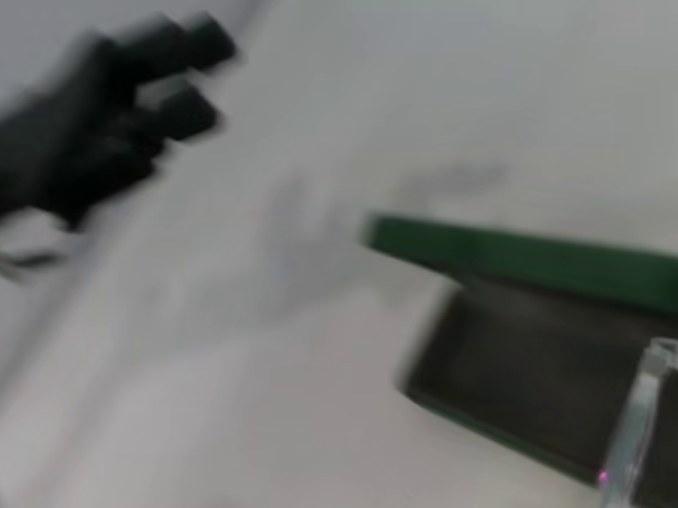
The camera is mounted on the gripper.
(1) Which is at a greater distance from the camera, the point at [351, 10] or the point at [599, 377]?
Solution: the point at [351, 10]
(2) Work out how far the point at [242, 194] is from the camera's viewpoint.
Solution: 635 mm
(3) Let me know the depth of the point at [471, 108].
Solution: 473 mm
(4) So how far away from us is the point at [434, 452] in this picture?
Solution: 357 mm
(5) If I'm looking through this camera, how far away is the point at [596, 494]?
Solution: 291 mm
